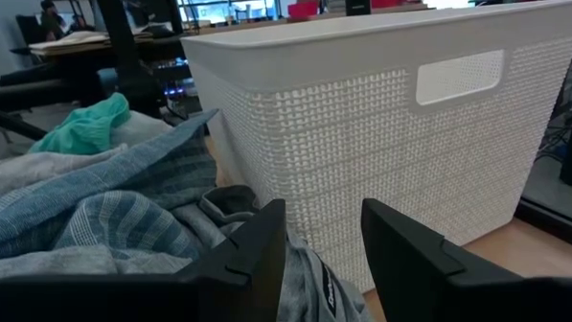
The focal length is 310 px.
what depth is point 416,182 at
(A) 24 centimeters
(B) 36 centimeters
Answer: (A) 24 centimeters
Camera distance of point 453,38?
(A) 31 centimeters
(B) 19 centimeters
Answer: (B) 19 centimeters
Please report the distance between the lens and point 385,57.
(A) 9 centimeters
(B) 18 centimeters
Answer: (B) 18 centimeters
